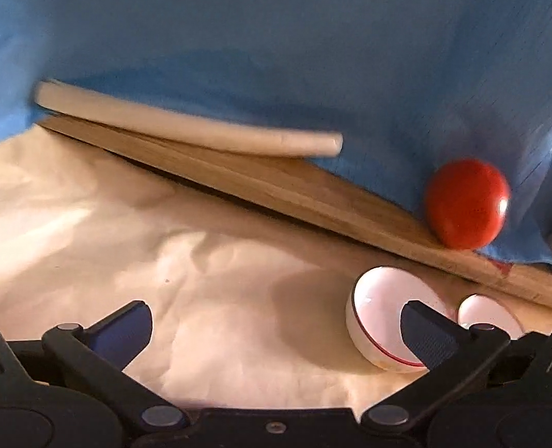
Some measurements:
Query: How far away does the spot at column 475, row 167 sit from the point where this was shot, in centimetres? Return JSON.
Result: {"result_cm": 26.2}
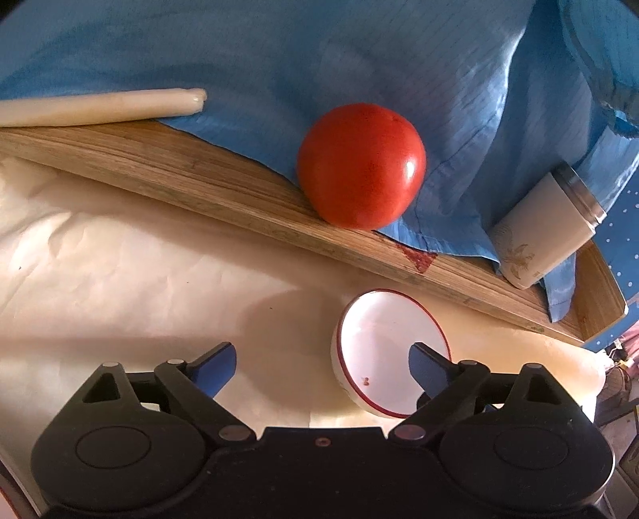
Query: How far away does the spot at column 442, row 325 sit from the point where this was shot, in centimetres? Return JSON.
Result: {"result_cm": 23.2}
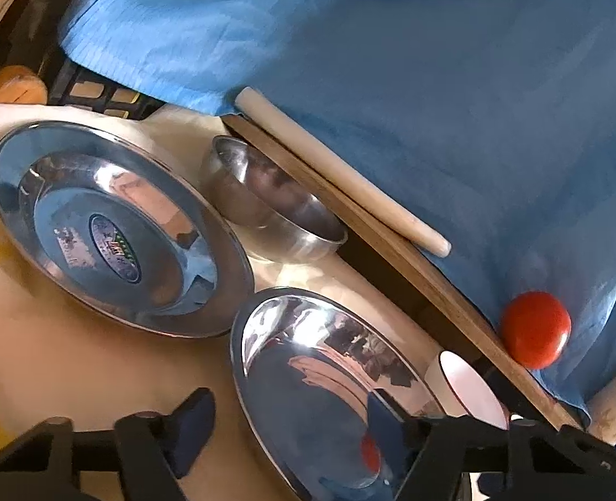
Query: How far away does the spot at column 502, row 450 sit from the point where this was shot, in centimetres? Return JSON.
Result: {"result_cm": 7.9}
